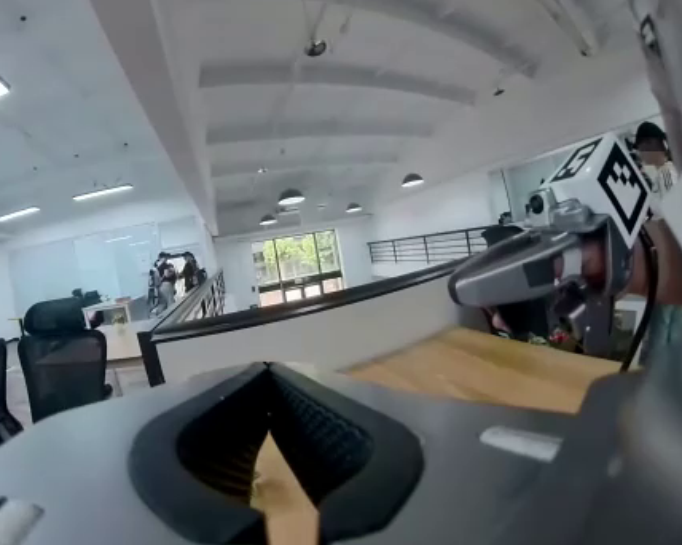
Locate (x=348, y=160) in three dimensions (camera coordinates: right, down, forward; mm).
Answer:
(306, -3152, 6480)

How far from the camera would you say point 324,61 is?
9.441 feet

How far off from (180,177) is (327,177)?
5.543 meters

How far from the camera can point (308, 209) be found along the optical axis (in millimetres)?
7394

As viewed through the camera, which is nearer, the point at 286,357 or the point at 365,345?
the point at 286,357

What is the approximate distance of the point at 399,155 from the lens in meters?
7.286

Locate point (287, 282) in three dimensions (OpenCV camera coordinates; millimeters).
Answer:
(-1606, 331, 7217)

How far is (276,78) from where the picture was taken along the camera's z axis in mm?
2808

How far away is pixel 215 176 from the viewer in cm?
496.6

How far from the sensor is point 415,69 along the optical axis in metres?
3.525

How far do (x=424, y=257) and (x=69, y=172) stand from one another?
982.6 cm

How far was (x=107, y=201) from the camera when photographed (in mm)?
3577

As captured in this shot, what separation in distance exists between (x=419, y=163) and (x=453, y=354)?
7.387 m

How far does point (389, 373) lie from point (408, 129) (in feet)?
21.691

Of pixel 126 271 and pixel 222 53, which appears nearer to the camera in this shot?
pixel 222 53

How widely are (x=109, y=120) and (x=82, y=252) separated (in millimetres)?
3201

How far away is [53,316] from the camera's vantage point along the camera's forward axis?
23.21 inches

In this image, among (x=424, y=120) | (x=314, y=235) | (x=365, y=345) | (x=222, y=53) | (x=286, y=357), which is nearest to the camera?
(x=286, y=357)

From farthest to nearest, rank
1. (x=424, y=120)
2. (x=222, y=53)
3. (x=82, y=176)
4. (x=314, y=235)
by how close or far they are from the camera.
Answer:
(x=314, y=235) → (x=424, y=120) → (x=82, y=176) → (x=222, y=53)

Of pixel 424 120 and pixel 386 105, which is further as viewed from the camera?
pixel 424 120

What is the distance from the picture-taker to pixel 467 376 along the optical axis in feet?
2.480

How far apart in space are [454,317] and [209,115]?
4492 mm

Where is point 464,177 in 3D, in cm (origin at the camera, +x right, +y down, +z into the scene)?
(348.2, -248.5, 631.3)
